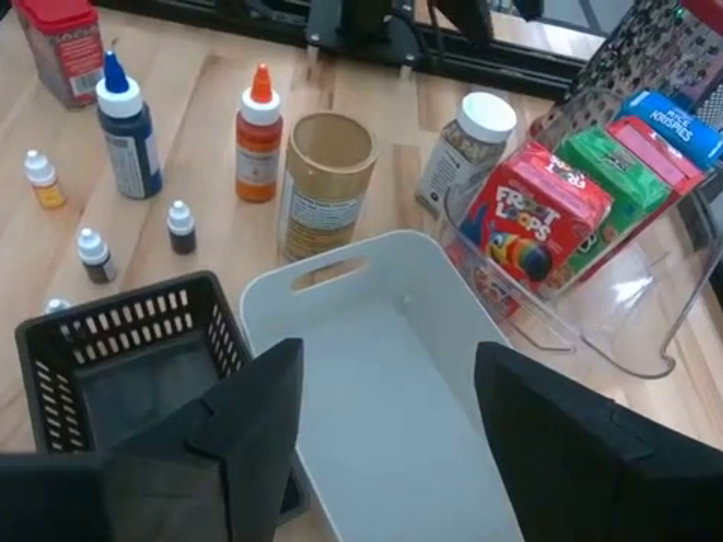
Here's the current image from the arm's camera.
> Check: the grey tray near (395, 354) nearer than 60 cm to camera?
Yes
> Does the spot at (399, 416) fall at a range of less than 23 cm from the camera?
No
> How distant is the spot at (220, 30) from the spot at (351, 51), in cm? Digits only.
14.6
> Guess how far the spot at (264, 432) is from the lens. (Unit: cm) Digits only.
7.4
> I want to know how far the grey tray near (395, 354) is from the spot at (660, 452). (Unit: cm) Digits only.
30.4
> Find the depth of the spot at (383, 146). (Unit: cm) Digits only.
48.7
